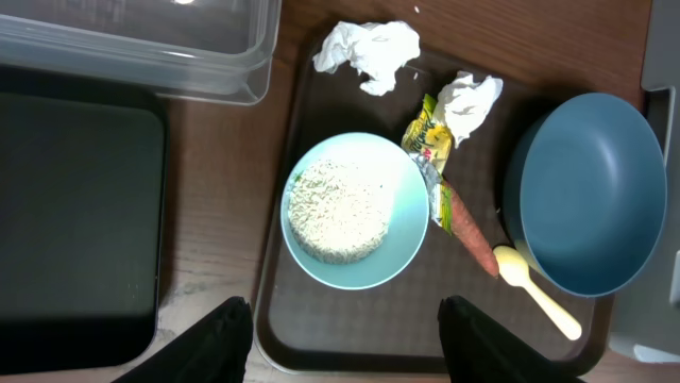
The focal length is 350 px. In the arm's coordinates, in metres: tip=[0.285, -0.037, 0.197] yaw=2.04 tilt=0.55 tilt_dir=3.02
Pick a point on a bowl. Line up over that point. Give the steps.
Bowl: at (357, 276)
Spot straight below the gripper: (262, 230)
Gap right in the picture: about 0.072 m
Gap up in the picture: about -0.034 m
Picture right, in the arm's axes = (cos(yaw), sin(yaw)) = (cos(2.04), sin(2.04)) = (-0.452, 0.892)
Picture up, in the arm's axes = (-sin(yaw), cos(yaw)) = (-0.892, -0.452)
Move = gap right * picture right + gap up * picture up = 0.072 * (-0.452, 0.892) + (-0.034) * (-0.892, -0.452) = (-0.002, 0.080) m
Target = tip + move = (0.285, -0.037) + (-0.002, 0.080) = (0.283, 0.043) m
Length of the move = sqrt((-0.002)^2 + 0.080^2) = 0.080 m
Already lined up (within 0.02 m)? 0.080 >= 0.02, so no
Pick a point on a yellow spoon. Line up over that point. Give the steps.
Yellow spoon: at (513, 265)
Spot straight below the gripper: (262, 230)
Gap right in the picture: about 0.249 m
Gap up in the picture: about -0.040 m
Picture right, in the arm's axes = (cos(yaw), sin(yaw)) = (cos(2.04), sin(2.04)) = (-0.452, 0.892)
Picture up, in the arm's axes = (-sin(yaw), cos(yaw)) = (-0.892, -0.452)
Move = gap right * picture right + gap up * picture up = 0.249 * (-0.452, 0.892) + (-0.040) * (-0.892, -0.452) = (-0.077, 0.240) m
Target = tip + move = (0.285, -0.037) + (-0.077, 0.240) = (0.208, 0.203) m
Length of the move = sqrt((-0.077)^2 + 0.240^2) = 0.252 m
Already lined up (within 0.02 m)? 0.252 >= 0.02, so no
